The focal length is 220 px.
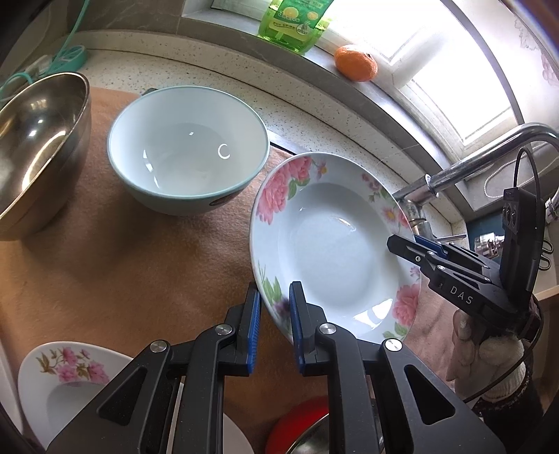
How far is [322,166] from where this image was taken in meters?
0.179

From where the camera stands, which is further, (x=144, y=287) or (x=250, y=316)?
(x=144, y=287)

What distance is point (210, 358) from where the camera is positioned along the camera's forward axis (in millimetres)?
61

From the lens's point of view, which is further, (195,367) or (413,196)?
(413,196)

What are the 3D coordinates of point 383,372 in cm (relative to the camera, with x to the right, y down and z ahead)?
(3.9, 5.0, 5.8)

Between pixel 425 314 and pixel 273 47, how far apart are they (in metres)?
0.455

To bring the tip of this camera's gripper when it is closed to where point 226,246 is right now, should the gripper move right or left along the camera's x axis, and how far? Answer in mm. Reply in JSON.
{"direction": "left", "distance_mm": 37}

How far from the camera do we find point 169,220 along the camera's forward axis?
0.491 ft

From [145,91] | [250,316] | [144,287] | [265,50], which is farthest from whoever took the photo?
[265,50]

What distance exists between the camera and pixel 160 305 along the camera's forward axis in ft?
0.415

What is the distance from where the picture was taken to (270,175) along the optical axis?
0.140 metres

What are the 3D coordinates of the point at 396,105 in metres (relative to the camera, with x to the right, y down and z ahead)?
(0.250, -0.262, 0.337)

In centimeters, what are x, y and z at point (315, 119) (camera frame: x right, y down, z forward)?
(7.0, -19.5, 33.0)

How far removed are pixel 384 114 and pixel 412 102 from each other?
156 mm

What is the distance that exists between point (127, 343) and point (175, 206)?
0.338ft

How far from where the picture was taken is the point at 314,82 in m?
0.282

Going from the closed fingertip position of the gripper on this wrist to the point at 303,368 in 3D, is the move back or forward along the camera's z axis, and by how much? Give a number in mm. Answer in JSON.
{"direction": "back", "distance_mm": 65}

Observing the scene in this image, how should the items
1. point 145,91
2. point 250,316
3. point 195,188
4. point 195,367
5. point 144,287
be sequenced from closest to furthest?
point 195,367 < point 250,316 < point 144,287 < point 195,188 < point 145,91

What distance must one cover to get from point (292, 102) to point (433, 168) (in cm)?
32.1

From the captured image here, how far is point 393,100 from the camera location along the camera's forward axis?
0.346 meters

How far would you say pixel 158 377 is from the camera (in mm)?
50

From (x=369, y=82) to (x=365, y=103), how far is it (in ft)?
0.312

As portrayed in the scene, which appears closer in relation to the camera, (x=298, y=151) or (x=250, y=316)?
(x=250, y=316)

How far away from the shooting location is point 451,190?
384 mm

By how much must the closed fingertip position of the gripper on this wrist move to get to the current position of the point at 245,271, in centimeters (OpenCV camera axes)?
(-2.2, -0.5, 3.1)

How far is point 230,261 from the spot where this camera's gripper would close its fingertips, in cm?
4.5

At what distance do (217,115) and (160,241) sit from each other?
0.107 meters
